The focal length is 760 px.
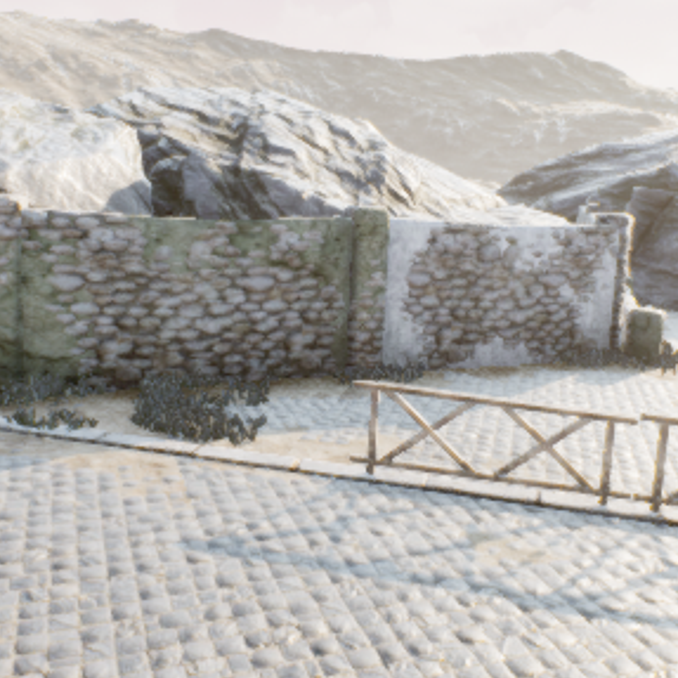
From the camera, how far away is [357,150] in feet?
78.1

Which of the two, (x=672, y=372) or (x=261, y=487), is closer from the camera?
(x=261, y=487)

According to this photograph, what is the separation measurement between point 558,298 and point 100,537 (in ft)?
36.0

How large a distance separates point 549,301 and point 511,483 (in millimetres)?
7325

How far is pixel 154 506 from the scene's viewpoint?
29.5ft

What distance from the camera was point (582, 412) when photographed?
9.03 meters

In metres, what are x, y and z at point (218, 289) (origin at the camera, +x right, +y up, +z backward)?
(-2.11, 0.94, -13.48)

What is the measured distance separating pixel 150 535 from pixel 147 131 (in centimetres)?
1420

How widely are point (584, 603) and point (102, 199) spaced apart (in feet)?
39.3

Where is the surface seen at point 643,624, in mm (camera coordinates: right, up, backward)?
(2773, -2555, -6961)

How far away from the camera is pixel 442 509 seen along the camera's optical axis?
9.15 metres

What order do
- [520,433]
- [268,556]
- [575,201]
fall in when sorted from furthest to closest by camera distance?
[575,201] → [520,433] → [268,556]

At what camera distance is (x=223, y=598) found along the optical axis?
720cm

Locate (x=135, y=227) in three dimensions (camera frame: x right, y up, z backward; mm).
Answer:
(-3393, 1921, -12778)

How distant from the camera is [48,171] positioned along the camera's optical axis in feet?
47.1

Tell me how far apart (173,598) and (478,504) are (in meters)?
3.85

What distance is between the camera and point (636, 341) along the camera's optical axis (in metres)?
16.3

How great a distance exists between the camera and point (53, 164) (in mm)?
14487

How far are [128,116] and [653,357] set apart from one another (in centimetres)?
1505

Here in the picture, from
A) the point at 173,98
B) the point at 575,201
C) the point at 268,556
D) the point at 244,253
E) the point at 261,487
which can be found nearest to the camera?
the point at 268,556

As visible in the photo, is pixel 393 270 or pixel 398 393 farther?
pixel 393 270

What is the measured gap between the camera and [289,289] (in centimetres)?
1391

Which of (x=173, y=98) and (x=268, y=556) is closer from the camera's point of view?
(x=268, y=556)
